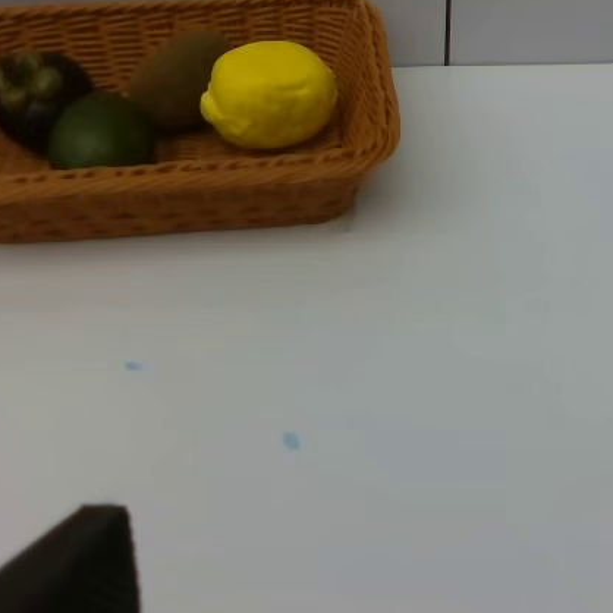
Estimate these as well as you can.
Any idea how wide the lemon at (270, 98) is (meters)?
Edge to edge, the lemon at (270, 98) spans 0.08 m.
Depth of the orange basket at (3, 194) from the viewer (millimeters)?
Seen from the camera, the orange basket at (3, 194) lies at a depth of 467 mm.
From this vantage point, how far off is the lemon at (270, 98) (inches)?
The camera is separated from the lemon at (270, 98) by 21 in.
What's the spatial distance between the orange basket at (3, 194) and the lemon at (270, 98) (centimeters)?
The vector from the orange basket at (3, 194) to the lemon at (270, 98) has a length of 16 cm.
